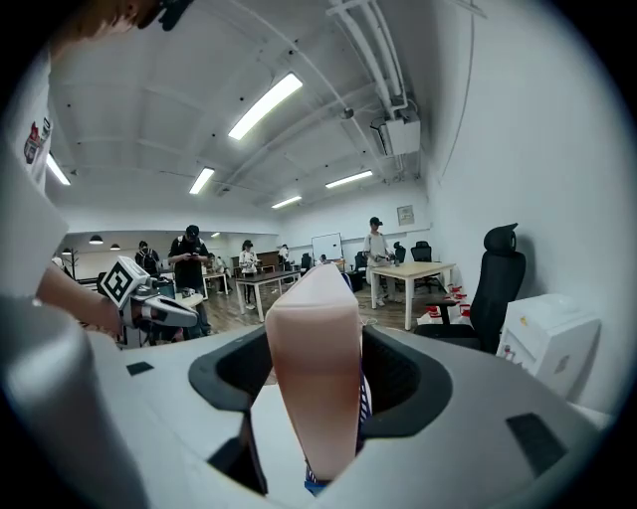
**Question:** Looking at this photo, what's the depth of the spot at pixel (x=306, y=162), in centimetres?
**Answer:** About 360.2 centimetres from the camera.

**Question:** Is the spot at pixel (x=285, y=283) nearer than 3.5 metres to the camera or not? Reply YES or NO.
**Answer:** NO.

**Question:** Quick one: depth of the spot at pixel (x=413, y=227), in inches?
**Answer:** I'd say 155.9 inches.

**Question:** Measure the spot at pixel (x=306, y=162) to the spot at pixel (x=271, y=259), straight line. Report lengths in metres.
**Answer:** Straight line: 4.908 metres.

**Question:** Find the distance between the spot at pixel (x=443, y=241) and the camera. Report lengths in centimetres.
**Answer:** The spot at pixel (x=443, y=241) sits about 255.4 centimetres away.

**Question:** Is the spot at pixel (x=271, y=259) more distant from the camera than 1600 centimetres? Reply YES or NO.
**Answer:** NO.

